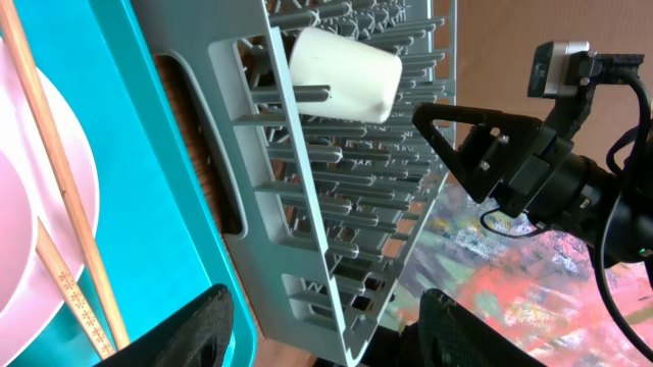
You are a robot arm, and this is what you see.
depth of pixel (139, 248) relative to pixel (19, 94), how much more
Roughly is fine.
Approx. 8 cm

depth of pixel (418, 171) relative to pixel (112, 118), how much more
Roughly is fine.
Approx. 34 cm

depth of pixel (538, 353) relative to pixel (169, 343), how much more
Roughly is fine.
Approx. 100 cm

How far away does pixel (474, 259) sit from the point where this was shot? Roughly is fine.
Approx. 103 cm

